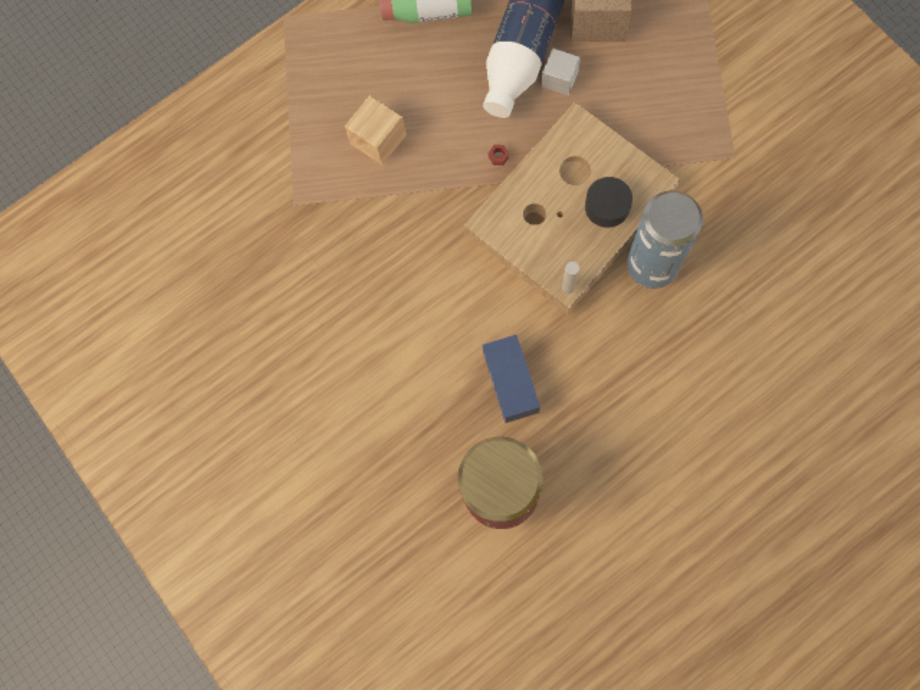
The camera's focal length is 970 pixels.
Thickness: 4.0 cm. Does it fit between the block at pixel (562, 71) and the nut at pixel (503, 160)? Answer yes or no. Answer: yes
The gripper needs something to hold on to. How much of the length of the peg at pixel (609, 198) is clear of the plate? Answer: 2.2 cm
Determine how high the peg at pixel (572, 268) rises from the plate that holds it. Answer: 6.0 cm
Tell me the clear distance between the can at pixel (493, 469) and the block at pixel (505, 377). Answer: 3.0 cm
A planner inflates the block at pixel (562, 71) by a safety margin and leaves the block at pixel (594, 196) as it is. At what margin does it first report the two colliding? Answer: 2.1 cm
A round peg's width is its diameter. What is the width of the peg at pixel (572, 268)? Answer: 1.3 cm
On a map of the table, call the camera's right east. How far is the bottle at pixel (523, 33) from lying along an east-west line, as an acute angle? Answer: 71°
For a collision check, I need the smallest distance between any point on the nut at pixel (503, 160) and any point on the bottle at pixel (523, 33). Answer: 2.9 cm
